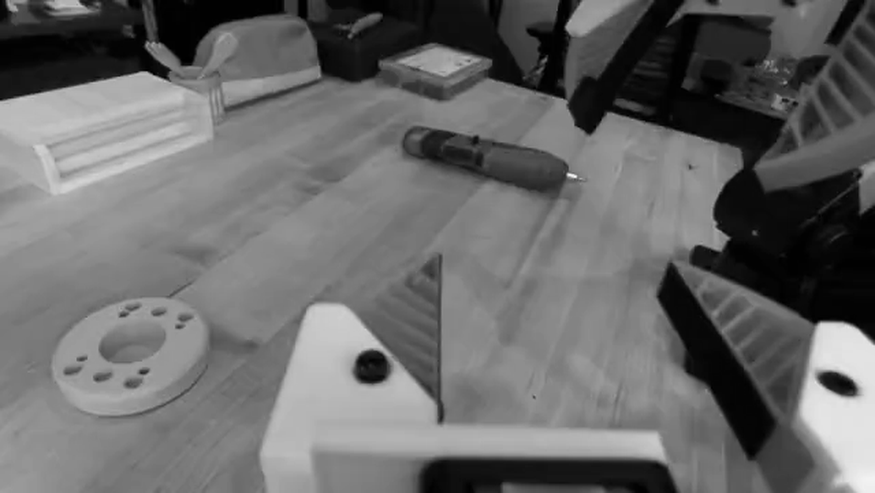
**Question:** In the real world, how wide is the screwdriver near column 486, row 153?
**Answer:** 4cm

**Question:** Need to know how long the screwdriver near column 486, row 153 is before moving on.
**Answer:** 23cm

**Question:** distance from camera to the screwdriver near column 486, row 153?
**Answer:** 60cm

